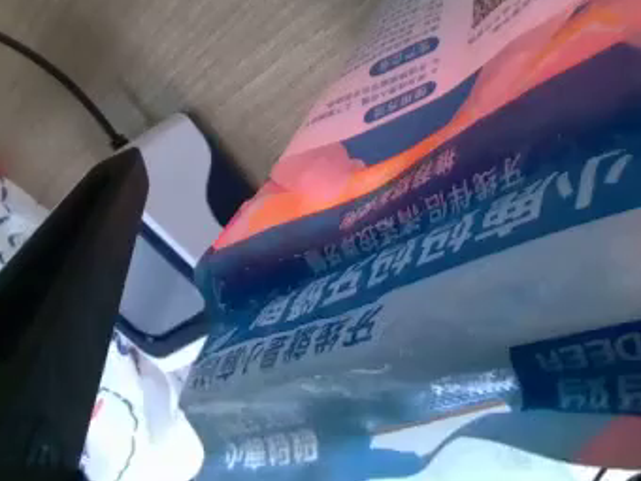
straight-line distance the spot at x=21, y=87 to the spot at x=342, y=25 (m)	0.224
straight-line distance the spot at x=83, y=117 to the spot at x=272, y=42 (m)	0.145
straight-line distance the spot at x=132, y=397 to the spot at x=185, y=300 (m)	0.129
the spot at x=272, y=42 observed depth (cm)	27.0
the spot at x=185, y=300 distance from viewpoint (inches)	11.7
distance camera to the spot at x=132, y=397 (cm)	39.2
